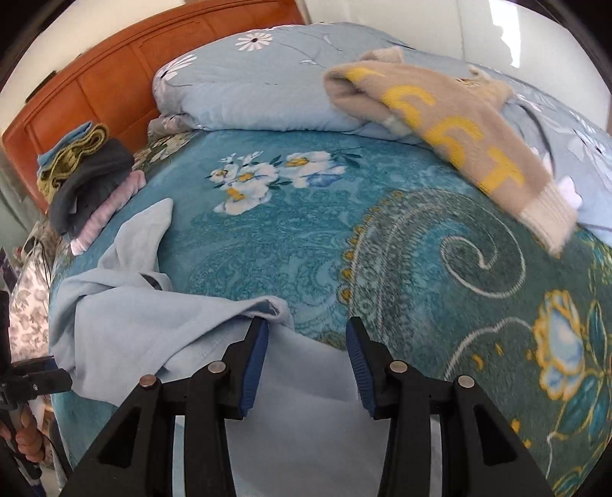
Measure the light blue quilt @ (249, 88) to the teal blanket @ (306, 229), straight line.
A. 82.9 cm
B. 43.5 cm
B. 43.5 cm
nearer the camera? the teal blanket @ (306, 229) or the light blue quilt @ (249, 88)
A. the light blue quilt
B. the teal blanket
B. the teal blanket
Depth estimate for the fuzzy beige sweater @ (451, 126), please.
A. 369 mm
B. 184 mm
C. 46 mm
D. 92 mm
B. 184 mm
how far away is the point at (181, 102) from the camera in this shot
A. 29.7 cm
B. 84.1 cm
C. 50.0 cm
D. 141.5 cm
C. 50.0 cm
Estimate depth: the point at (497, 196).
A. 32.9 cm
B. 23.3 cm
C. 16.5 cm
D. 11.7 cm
C. 16.5 cm
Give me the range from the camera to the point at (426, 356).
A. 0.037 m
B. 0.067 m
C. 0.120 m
C. 0.120 m
